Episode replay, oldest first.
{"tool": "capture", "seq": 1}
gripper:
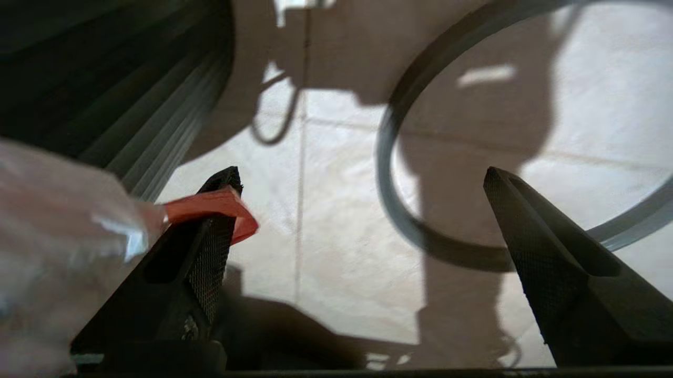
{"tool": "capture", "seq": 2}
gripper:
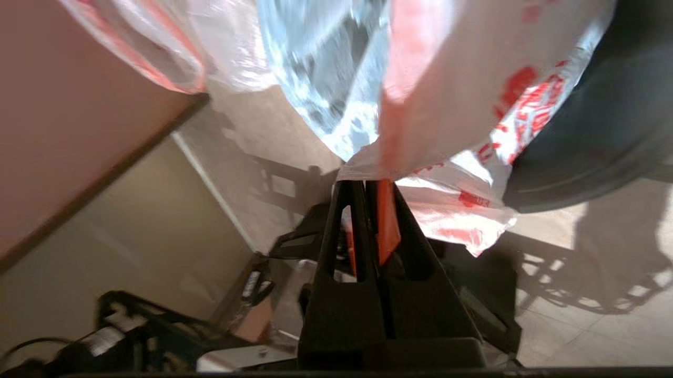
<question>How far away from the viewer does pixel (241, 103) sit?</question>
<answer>0.735 meters</answer>
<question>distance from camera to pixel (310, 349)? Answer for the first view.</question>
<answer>0.530 meters</answer>
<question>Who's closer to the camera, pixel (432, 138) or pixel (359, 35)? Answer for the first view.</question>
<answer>pixel (359, 35)</answer>
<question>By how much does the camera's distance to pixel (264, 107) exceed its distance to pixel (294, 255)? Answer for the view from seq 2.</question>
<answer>0.147 meters</answer>
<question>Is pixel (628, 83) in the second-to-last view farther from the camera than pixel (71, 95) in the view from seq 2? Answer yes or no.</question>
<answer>no</answer>
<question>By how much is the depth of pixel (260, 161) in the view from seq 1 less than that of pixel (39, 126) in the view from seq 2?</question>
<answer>0.164 meters</answer>
